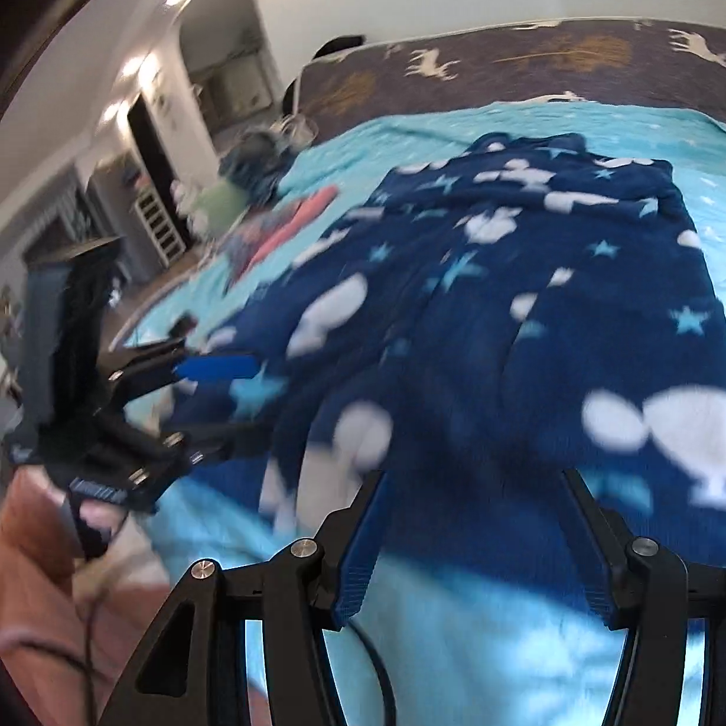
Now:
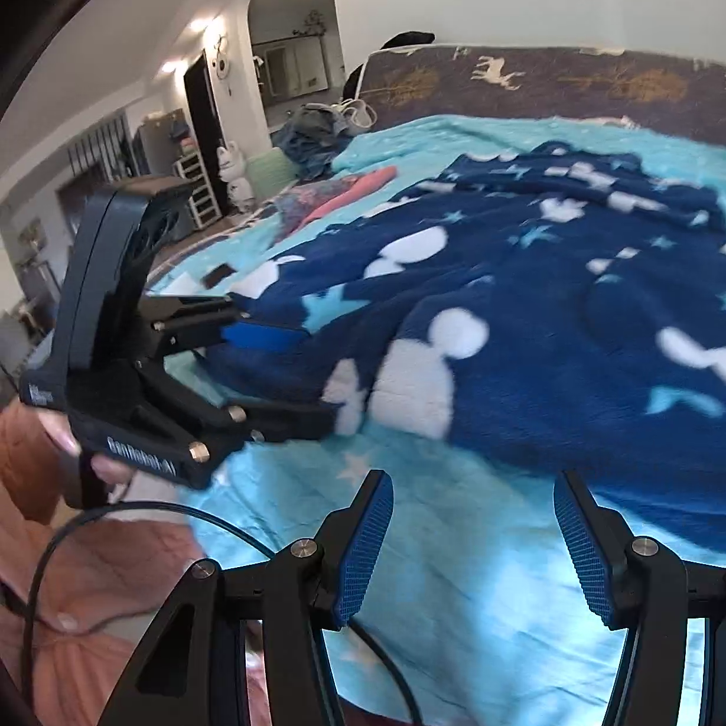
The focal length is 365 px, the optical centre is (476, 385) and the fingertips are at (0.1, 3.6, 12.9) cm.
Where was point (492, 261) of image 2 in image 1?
[408, 318]
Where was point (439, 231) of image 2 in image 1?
[358, 283]
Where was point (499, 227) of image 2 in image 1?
[421, 265]
